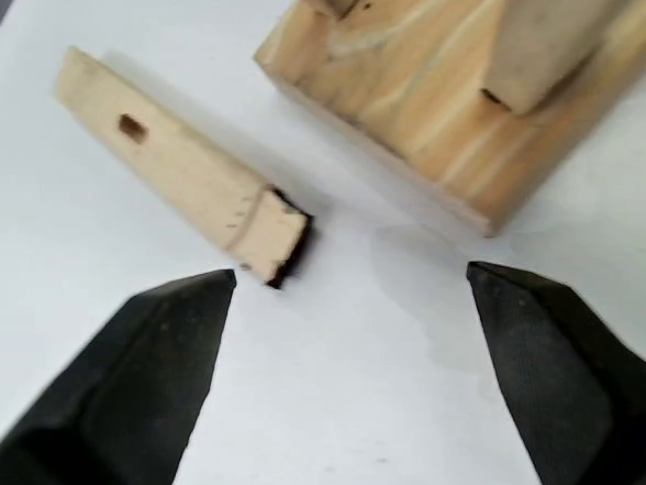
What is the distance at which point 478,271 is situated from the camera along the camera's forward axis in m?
0.091

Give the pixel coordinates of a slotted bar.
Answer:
(180, 163)

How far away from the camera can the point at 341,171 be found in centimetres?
16.6

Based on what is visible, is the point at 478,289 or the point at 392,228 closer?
the point at 478,289

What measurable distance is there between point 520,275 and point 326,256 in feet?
0.307

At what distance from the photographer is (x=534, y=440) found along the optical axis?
0.065 metres

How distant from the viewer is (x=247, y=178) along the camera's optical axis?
0.538ft

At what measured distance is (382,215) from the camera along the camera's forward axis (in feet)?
0.503

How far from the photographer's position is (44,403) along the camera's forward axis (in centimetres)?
5.0

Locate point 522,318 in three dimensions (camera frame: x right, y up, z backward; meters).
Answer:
(0.043, -0.016, -0.070)

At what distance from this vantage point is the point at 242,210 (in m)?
0.162

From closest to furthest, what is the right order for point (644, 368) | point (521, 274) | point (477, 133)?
point (644, 368) < point (521, 274) < point (477, 133)

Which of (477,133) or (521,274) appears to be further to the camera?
(477,133)

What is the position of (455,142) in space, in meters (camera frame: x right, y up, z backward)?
(0.050, 0.038, -0.128)

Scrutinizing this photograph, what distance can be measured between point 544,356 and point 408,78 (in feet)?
0.387

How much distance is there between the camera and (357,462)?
135 millimetres

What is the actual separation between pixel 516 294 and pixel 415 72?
0.104m

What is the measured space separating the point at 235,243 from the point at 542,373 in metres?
0.133
